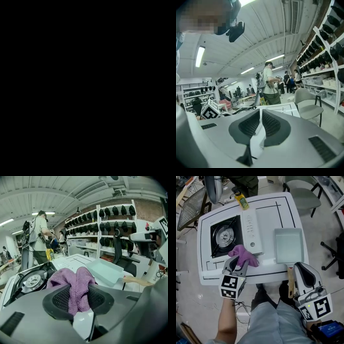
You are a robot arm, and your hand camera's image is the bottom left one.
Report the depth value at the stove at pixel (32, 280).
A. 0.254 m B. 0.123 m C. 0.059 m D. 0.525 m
B
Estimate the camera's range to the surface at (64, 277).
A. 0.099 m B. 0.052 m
A
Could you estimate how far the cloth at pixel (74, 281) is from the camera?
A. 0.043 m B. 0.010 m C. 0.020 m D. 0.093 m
D
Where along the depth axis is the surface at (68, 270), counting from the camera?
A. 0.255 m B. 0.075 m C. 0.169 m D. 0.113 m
D
